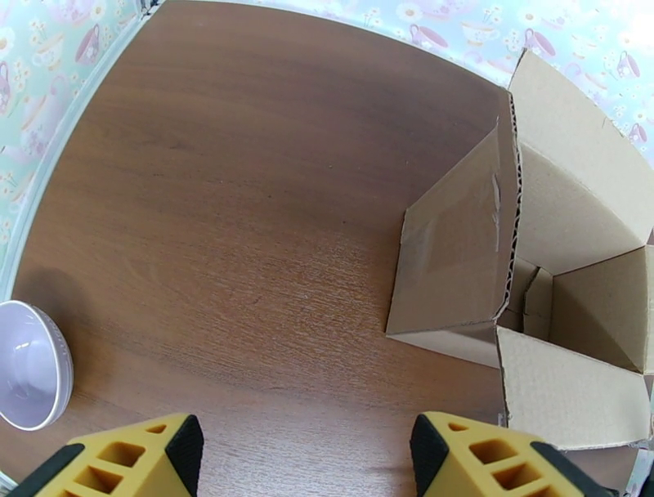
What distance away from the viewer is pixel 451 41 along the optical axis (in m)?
0.422

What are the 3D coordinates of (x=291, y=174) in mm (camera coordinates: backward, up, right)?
(-336, 81, -18)

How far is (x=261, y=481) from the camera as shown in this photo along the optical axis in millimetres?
262

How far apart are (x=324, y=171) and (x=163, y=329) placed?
8.57 inches

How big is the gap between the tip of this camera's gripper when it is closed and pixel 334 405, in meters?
0.218

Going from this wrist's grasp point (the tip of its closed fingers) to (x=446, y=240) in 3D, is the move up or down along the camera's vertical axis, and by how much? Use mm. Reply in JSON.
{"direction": "up", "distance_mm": 60}

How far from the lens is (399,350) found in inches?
12.23

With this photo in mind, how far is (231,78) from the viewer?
13.98 inches

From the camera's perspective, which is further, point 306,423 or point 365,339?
point 365,339

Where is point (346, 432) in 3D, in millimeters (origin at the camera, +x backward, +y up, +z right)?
(-285, -160, 33)

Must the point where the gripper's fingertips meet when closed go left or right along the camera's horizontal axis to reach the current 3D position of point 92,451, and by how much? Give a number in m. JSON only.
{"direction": "left", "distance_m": 0.054}

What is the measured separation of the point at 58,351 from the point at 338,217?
0.284 m

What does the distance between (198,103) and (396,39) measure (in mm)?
300

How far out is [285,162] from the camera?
1.109ft

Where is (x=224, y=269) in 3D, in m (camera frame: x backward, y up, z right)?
(-0.304, -0.011, -0.076)

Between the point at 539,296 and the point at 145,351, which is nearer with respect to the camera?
the point at 145,351

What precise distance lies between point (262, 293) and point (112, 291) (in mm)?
144

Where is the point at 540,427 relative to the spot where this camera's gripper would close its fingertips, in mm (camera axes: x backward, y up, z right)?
(-50, -48, 129)

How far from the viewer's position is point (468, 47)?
0.423m

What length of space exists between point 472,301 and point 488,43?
0.462 metres

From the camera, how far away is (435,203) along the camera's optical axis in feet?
0.883

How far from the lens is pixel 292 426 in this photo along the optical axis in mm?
280

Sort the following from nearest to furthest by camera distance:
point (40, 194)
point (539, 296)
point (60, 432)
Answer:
point (60, 432) → point (40, 194) → point (539, 296)

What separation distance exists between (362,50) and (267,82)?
14.7 cm

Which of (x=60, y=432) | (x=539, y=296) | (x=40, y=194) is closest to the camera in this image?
(x=60, y=432)

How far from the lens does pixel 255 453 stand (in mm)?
268
